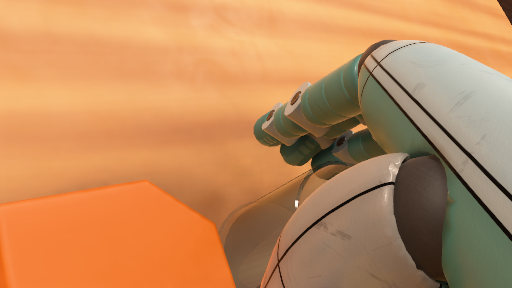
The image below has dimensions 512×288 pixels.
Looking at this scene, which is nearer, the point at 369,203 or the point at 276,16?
the point at 369,203

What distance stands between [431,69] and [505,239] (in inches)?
2.08

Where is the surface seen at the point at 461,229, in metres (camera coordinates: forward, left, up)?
(0.073, -0.035, -0.015)

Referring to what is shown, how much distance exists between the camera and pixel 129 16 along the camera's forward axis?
10.52 inches

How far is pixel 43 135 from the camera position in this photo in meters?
0.21

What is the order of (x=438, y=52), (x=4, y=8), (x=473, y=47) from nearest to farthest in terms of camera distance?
(x=438, y=52)
(x=4, y=8)
(x=473, y=47)

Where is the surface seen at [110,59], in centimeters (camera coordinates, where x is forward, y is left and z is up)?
(24.6, 8.5, 4.9)

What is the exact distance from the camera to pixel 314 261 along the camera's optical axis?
0.09 meters

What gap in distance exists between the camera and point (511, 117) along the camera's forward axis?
0.08 metres

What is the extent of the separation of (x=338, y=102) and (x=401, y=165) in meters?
0.07

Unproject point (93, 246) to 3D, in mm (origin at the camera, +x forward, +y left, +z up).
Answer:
(150, 58, -36)

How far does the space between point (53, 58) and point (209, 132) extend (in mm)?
96

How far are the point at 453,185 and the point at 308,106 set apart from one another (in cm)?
10.6

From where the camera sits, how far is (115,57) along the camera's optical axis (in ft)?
0.81

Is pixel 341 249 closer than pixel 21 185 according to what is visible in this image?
Yes

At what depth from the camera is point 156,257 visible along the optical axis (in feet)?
0.53

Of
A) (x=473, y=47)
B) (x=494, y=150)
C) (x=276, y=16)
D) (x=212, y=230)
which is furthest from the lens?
(x=473, y=47)

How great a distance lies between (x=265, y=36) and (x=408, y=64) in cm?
23.3

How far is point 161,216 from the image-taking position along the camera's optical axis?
0.17 meters

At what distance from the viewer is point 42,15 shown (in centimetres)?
23.4

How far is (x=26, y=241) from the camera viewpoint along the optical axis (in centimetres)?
13.9

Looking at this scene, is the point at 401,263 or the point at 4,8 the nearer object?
the point at 401,263

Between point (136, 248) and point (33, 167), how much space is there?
3.03 inches
